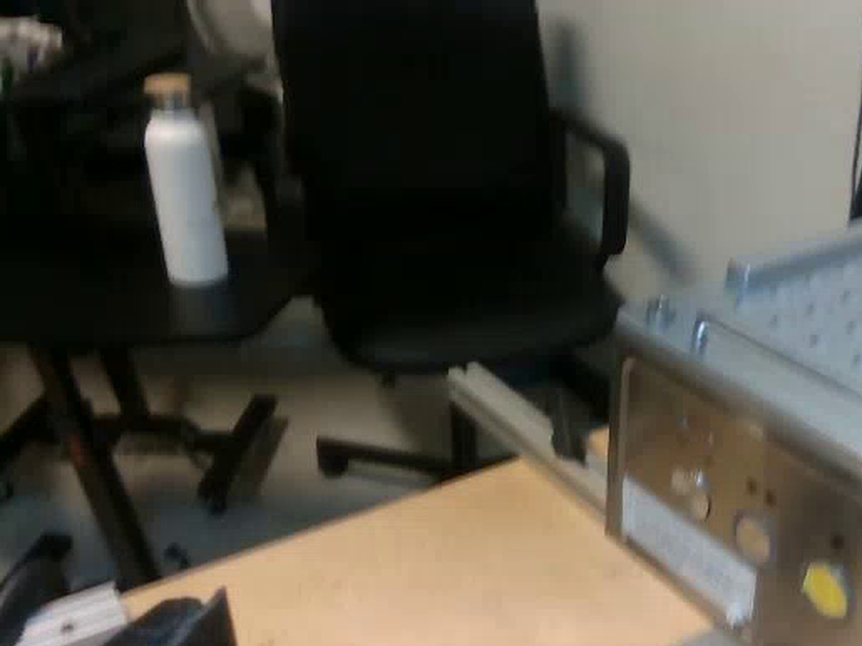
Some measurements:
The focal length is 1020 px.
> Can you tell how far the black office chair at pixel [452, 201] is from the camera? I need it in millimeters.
1784 millimeters
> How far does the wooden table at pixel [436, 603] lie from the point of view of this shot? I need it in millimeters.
704 millimeters
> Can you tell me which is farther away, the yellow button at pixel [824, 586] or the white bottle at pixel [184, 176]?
The white bottle
